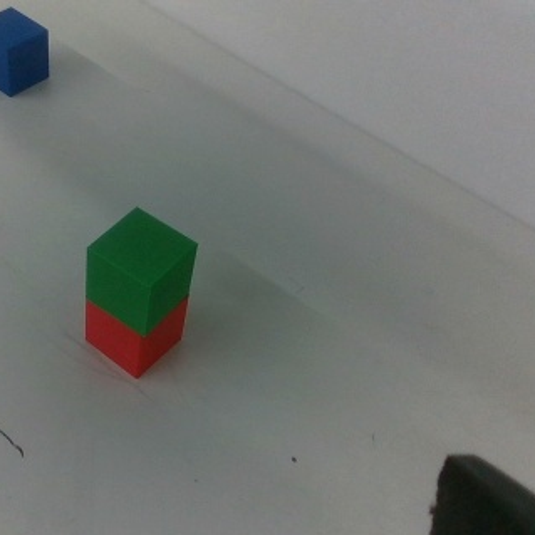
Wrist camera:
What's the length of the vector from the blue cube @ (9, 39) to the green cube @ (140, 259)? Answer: 31.8 centimeters
